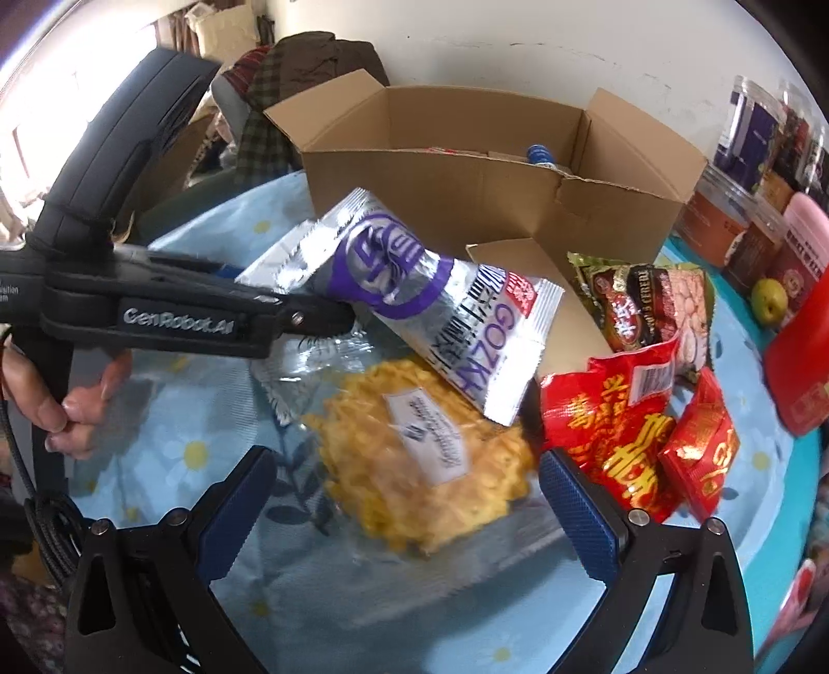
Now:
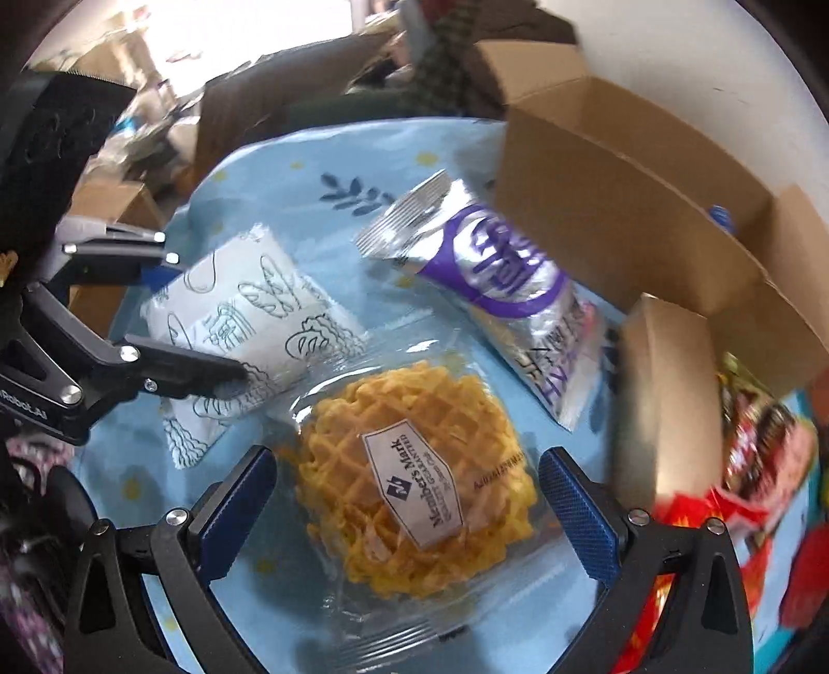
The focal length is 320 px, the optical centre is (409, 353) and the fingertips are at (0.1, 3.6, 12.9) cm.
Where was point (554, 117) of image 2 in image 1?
[354, 144]
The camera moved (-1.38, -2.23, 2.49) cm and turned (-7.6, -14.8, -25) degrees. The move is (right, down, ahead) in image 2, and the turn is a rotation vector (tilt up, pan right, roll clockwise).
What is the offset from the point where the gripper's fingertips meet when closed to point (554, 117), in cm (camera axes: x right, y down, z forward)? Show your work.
In image 1: (354, 144)
Lens distortion: too large to triangulate
Depth by eye ≈ 16.8 cm
Right of the camera ≈ 10.7 cm
Down from the camera ≈ -17.3 cm
Offset = (right, down, depth) - fingertips = (10.7, -17.3, 16.8) - (0.1, 3.6, 12.9) = (10.6, -20.9, 3.9) cm
Would closing now pinch that exact spot? no
